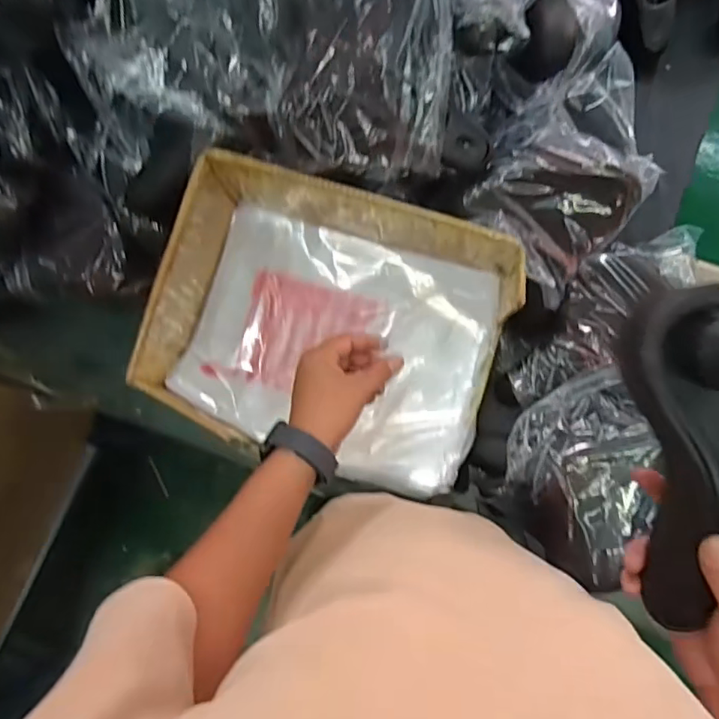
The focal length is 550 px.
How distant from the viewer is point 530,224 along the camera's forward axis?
63.6 cm

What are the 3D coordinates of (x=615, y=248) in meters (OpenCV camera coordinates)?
(0.337, -0.146, 0.717)

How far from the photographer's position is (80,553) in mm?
1289

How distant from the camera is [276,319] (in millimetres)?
755

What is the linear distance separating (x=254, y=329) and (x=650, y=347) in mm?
515

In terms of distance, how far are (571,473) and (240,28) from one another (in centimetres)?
61.6

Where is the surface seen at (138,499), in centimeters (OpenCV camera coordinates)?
(-58.3, 36.9, 144.1)

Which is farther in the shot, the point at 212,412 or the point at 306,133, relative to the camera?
the point at 212,412

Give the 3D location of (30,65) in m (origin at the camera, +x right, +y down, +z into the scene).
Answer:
(-0.439, -0.392, 0.729)

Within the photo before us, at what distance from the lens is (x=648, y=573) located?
422 millimetres

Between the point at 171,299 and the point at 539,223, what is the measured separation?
0.456m

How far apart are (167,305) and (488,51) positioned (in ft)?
1.540

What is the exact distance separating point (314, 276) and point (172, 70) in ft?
0.965

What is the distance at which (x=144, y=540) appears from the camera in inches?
57.65

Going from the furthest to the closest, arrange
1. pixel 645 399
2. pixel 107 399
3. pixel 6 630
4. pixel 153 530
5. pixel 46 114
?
pixel 153 530
pixel 6 630
pixel 107 399
pixel 46 114
pixel 645 399

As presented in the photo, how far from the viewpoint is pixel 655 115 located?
84.7 centimetres

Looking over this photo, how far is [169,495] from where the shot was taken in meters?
1.521

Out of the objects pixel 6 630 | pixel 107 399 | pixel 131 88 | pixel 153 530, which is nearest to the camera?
pixel 131 88

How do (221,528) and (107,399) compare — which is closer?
(221,528)

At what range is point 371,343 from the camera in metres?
0.568

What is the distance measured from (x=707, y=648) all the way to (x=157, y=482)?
134.6 centimetres

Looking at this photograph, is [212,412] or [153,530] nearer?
[212,412]

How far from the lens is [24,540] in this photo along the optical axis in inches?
41.39
